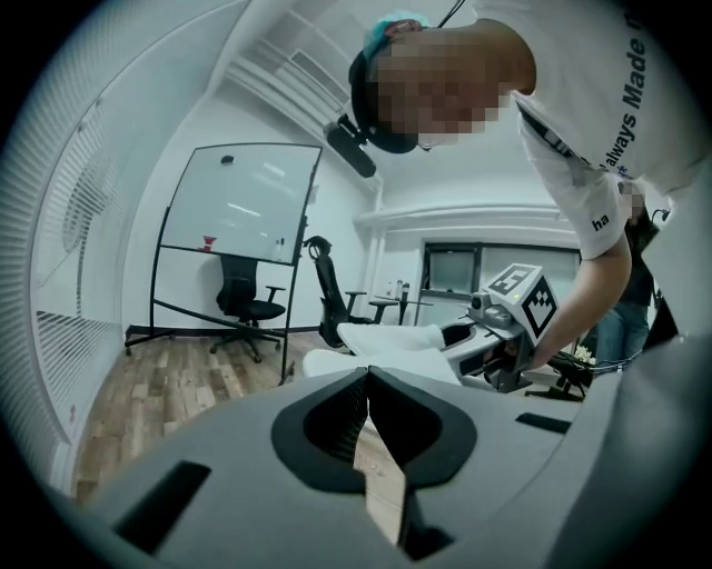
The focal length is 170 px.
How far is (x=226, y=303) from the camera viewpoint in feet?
3.811

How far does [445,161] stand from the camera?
228.6 centimetres

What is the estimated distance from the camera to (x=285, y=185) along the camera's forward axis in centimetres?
94.6

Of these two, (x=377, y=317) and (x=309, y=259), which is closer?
(x=377, y=317)

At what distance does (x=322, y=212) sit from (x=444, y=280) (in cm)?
222.5

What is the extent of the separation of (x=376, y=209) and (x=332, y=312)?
6.977ft

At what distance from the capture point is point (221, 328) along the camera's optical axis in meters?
1.468

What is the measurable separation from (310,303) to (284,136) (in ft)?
7.829

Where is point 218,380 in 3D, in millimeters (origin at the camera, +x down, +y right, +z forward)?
(622, -924, 811)

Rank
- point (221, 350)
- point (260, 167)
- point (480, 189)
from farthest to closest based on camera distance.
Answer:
point (480, 189), point (221, 350), point (260, 167)

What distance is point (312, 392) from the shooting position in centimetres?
7.1

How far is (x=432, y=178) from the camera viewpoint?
2433 mm

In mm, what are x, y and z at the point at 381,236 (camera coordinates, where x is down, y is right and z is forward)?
(-898, 370, 2964)

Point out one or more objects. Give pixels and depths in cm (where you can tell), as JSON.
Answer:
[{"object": "black office chair", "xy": [244, 300]}, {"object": "whiteboard", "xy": [239, 207], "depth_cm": 90.0}]

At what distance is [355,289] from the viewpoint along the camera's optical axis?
3059mm

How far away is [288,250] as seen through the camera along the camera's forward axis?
0.940 metres

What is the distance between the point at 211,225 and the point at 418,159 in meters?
3.265
